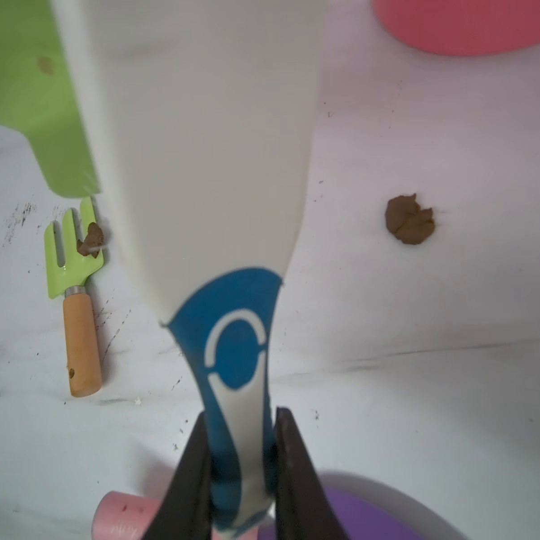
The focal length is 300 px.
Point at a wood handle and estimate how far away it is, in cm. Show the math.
Pixel: (81, 342)
Opposite edges: (75, 294), (87, 395)
Apparent size = sqrt((87 - 75)^2 + (395 - 294)^2) = 102 px
Actual size: about 7.9 cm
Depth = focal length * actual size / apparent size = 300 * 7.9 / 102 = 23.2 cm
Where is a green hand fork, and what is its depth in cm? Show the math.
Pixel: (66, 278)
Opposite edges: (72, 209), (80, 396)
Apparent size = sqrt((80 - 72)^2 + (396 - 209)^2) = 187 px
Actual size: about 17.8 cm
Depth = focal length * actual size / apparent size = 300 * 17.8 / 187 = 28.6 cm
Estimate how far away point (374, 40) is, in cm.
23.1
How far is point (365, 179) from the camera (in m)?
0.207
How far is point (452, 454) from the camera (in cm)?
15.6
